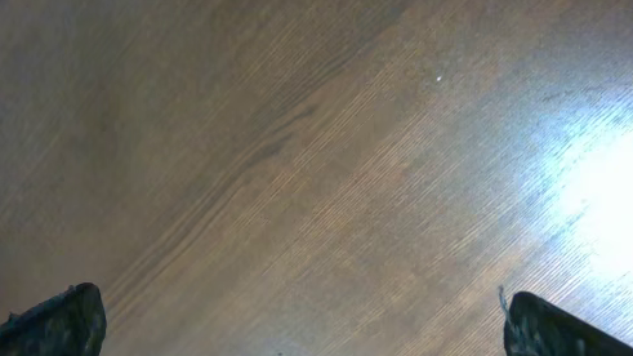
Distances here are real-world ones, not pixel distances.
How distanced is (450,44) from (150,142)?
0.301 metres

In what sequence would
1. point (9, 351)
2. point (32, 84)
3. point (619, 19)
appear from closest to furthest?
point (9, 351) < point (619, 19) < point (32, 84)

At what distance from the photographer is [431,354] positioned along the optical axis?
1.377 feet

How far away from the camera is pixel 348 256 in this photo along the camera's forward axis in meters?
0.411

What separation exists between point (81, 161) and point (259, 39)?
8.91 inches

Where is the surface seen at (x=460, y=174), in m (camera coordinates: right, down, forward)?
(0.132, -0.003, 0.384)

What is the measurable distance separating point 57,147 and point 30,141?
0.032 m

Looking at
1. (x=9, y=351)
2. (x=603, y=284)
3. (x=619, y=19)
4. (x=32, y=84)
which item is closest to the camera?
(x=9, y=351)

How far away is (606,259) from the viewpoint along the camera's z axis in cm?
38.3

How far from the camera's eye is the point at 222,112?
40.0 cm

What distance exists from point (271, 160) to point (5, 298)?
35.1cm

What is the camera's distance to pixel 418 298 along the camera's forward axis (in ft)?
1.347

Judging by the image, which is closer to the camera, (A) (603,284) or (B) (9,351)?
(B) (9,351)

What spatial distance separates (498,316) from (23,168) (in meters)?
0.507

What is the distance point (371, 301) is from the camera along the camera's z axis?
0.417m

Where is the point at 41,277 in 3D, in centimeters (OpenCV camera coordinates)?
(-30.4, 11.0, 45.9)

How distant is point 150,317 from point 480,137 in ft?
1.253

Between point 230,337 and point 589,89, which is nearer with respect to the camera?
point 589,89

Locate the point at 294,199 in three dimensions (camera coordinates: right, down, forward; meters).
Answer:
(-0.021, 0.020, 0.407)

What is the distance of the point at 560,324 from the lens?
7.9 centimetres

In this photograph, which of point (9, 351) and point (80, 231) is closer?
point (9, 351)

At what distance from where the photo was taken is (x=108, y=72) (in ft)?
1.336

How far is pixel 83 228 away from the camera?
442 millimetres
